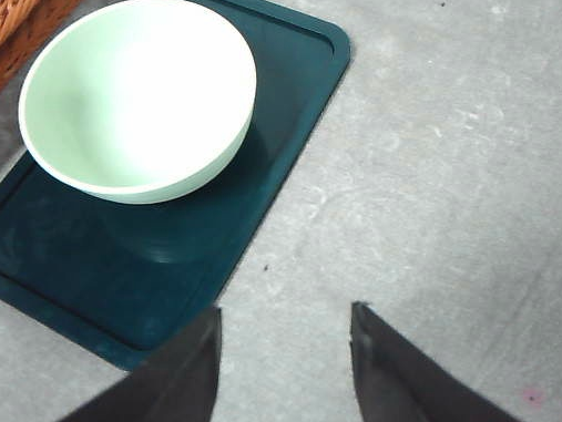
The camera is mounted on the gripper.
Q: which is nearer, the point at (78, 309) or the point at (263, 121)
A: point at (78, 309)
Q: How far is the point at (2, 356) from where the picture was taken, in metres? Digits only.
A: 0.290
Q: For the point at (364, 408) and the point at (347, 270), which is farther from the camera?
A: point at (347, 270)
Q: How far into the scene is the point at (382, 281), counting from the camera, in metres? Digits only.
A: 0.294
